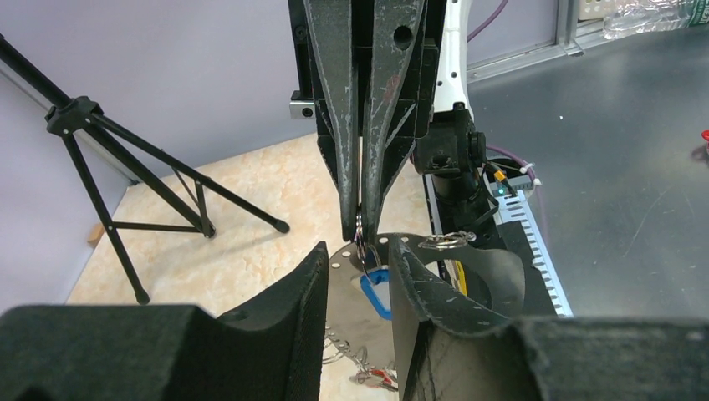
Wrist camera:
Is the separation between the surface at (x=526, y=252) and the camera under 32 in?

Yes.

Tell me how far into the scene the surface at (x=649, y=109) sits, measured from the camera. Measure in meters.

Around 0.510 m.

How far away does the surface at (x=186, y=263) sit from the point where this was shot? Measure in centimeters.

Somewhere near 63.8 cm.

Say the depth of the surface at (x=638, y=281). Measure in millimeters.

Roughly 382 mm.

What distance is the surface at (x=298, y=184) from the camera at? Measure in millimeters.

670 mm, roughly.

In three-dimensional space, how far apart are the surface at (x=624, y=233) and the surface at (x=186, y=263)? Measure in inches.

Around 26.0 in, point to point.

